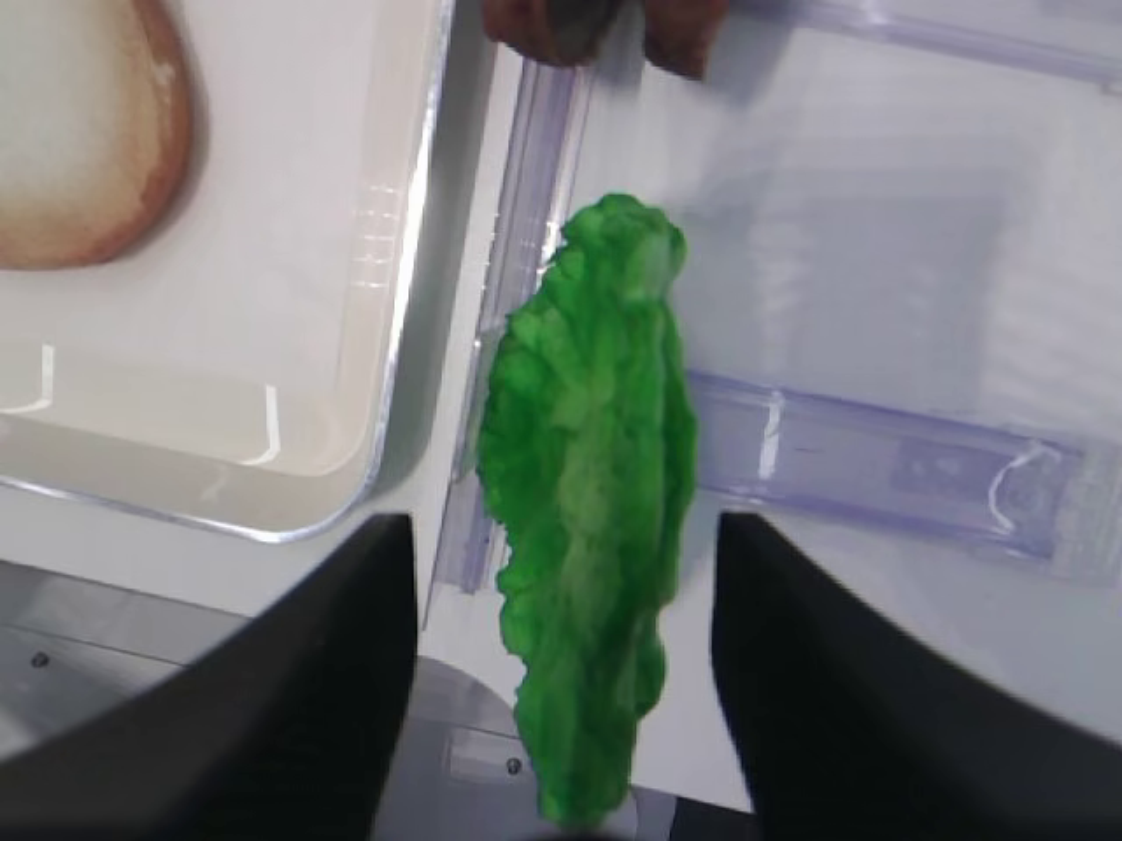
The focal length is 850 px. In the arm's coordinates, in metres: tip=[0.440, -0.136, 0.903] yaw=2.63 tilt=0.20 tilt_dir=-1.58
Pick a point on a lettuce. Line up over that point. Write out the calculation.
Lettuce: at (595, 528)
Going straight down, the gripper lands at: (579, 500)
Gap right in the image ≈ 0.003 m
Gap up in the image ≈ -0.003 m
Image right, in the arm's axes = (cos(yaw), sin(yaw)) = (cos(2.63), sin(2.63)) = (-0.872, 0.490)
Image up, in the arm's axes = (-sin(yaw), cos(yaw)) = (-0.490, -0.872)
Move = gap right · image right + gap up · image up = 0.003 · (-0.872, 0.490) + (-0.003) · (-0.490, -0.872) = (-0.001, 0.004) m
Target = tip + move = (0.440, -0.136) + (-0.001, 0.004) = (0.439, -0.132) m
Distance to move = √((-0.001)² + 0.004²) = 0.004 m
Lined up before the move (within 0.02 m)? 0.004 < 0.02, so yes
